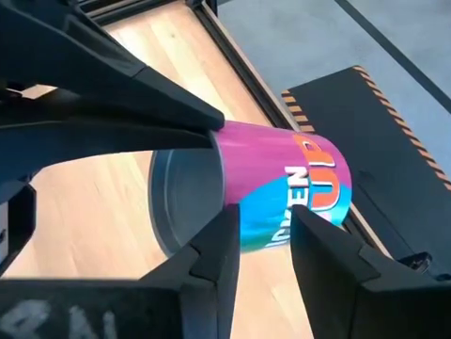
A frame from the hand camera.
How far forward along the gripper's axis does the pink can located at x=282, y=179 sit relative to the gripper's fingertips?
1.8 centimetres

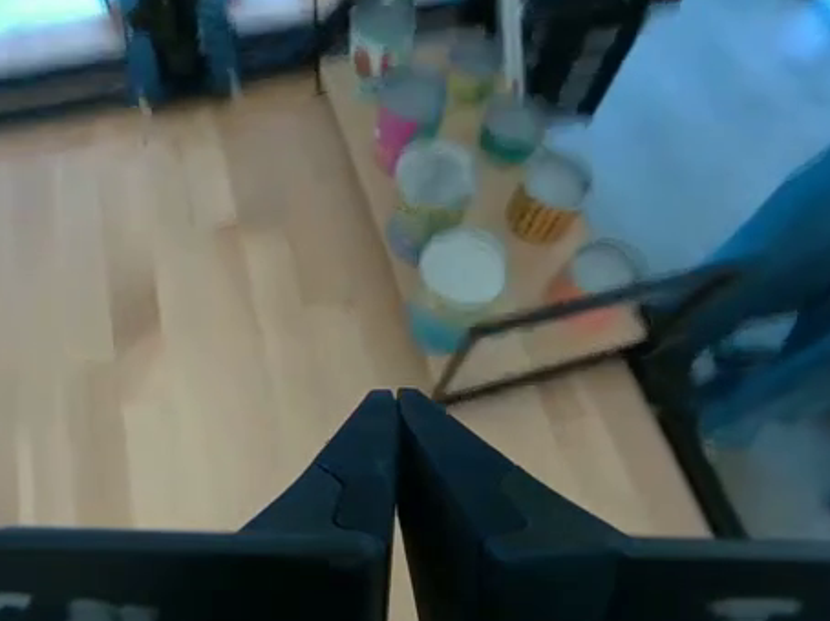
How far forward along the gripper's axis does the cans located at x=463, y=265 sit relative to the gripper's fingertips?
32.8 centimetres

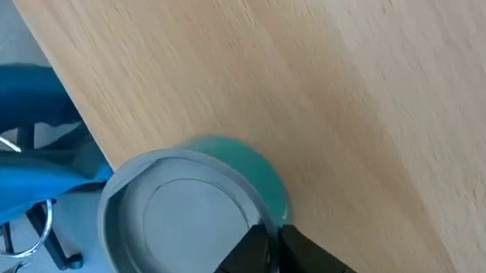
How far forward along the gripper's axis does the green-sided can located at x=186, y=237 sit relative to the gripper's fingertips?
0.9 centimetres

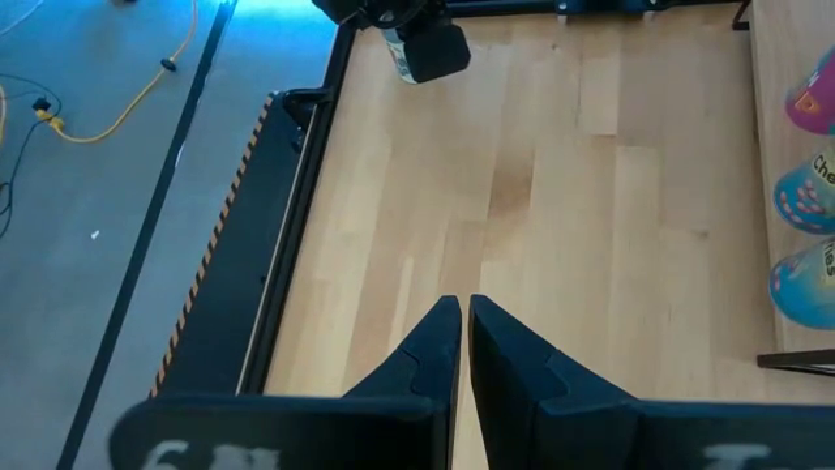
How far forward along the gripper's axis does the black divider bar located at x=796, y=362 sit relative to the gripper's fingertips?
19.3 centimetres

